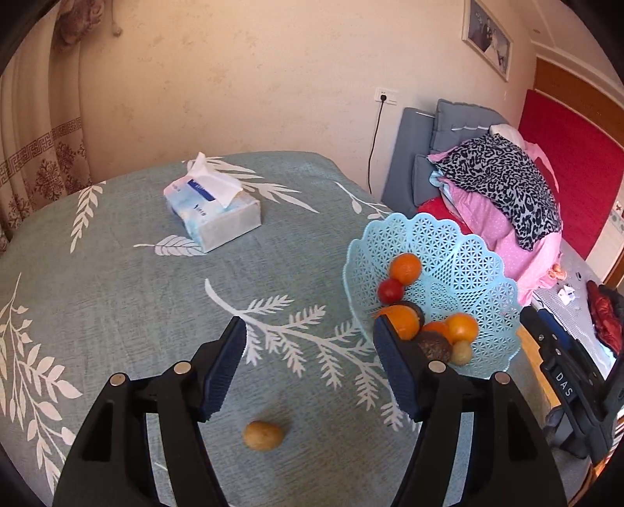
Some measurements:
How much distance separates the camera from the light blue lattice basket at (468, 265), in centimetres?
It's about 26.5cm away.
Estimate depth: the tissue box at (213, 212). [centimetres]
Depth: 25.7cm.
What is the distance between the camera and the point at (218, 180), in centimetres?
Around 27.7cm.
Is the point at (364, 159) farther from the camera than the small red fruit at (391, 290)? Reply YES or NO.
YES
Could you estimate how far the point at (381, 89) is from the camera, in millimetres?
Maybe 1064mm.
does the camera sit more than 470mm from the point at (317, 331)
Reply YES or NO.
NO
